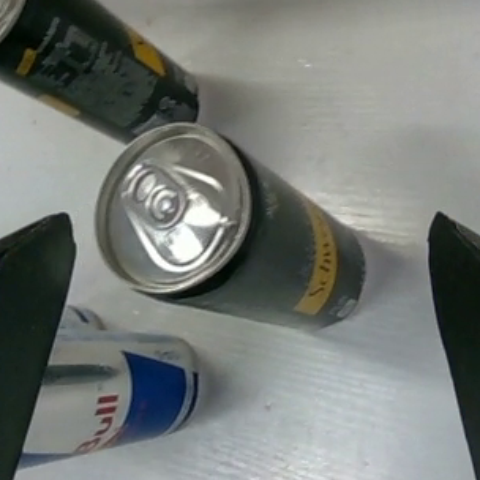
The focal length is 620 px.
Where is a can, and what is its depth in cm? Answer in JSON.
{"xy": [10, 16], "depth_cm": 24.4}
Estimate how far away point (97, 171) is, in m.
0.391
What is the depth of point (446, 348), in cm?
13.3
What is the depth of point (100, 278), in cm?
36.9
